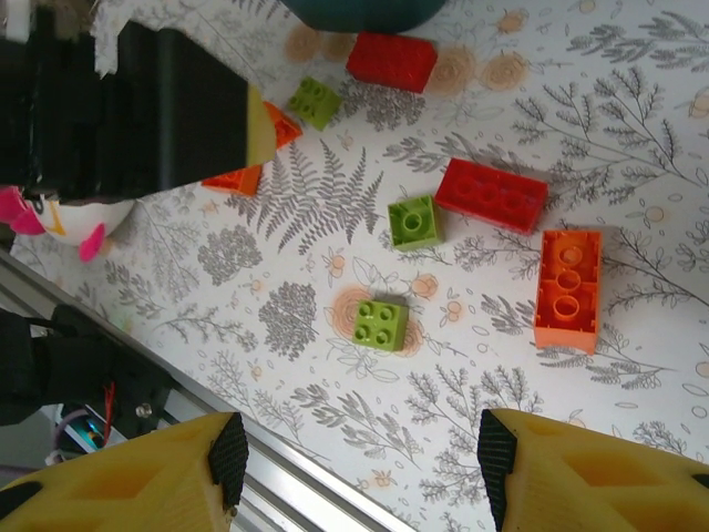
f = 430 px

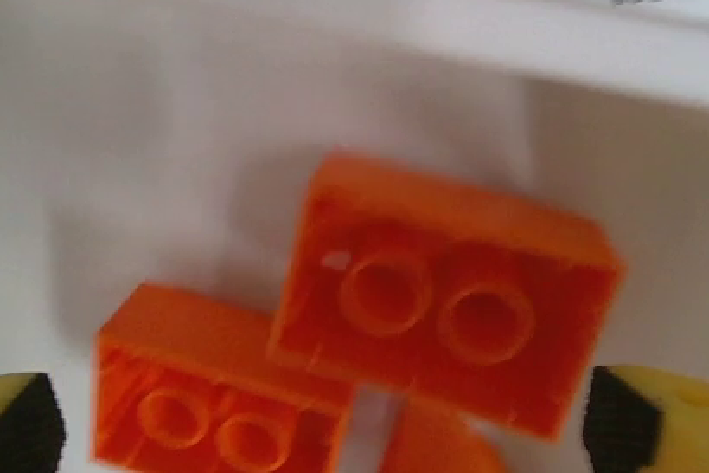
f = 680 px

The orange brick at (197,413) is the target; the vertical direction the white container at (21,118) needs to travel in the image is down.
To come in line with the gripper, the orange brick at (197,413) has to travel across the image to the right.
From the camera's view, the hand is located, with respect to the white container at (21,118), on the right.
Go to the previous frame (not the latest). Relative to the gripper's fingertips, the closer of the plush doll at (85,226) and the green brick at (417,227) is the green brick.
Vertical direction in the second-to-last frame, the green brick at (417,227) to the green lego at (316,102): up.
